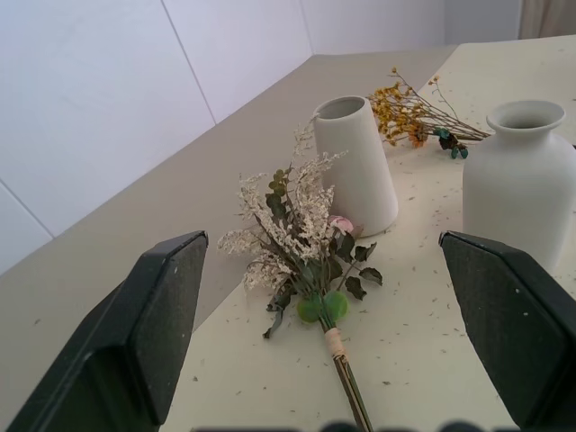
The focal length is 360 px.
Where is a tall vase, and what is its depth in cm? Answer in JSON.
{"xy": [345, 125], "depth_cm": 32.1}
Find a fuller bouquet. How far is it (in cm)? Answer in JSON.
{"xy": [309, 258], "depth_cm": 32.6}
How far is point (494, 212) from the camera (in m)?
0.266
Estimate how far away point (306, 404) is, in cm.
28.0
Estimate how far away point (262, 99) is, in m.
0.856
